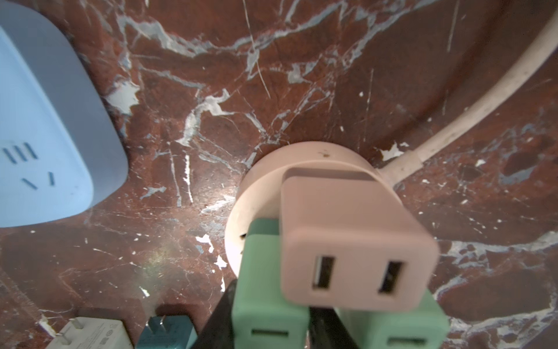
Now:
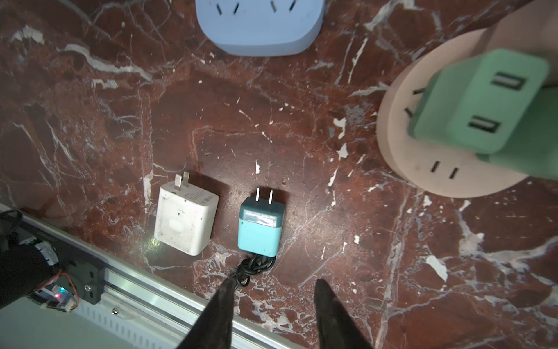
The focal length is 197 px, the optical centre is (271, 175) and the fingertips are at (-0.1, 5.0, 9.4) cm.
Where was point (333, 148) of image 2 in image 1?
[209, 262]
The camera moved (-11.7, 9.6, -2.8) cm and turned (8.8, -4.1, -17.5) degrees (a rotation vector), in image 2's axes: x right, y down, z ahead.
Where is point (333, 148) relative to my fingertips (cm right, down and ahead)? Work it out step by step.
Same point in image 1: (209, 262)
Lens distortion: small
Without the rotation = (209, 262) rotated by (-8.8, 4.1, 17.5) degrees = (191, 275)
Disparity in x = 191 - 333 = -142 px
Pixels from centre = 191 - 271 = -80 px
Depth = (focal length × move right - pixels from centre × move ahead) / disparity = (197 × (-11.7) - (-80) × (-2.8)) / (-142) = (-2304.9 - 224) / (-142) = -2528.9 / (-142) = 17.8 cm
Right of the camera = (x - centre x) × depth / focal length = (333 - 271) × 17.8 / 197 = 5.6 cm
Down from the camera = (y - centre y) × depth / focal length = (148 - 175) × 17.8 / 197 = -2.4 cm
From the fingertips = (right, down, depth) - fingertips = (5.6, -2.4, 17.8) - (-0.1, 5.0, 9.4) = (5.7, -7.4, 8.4) cm
Is that point where the fingertips would close? no
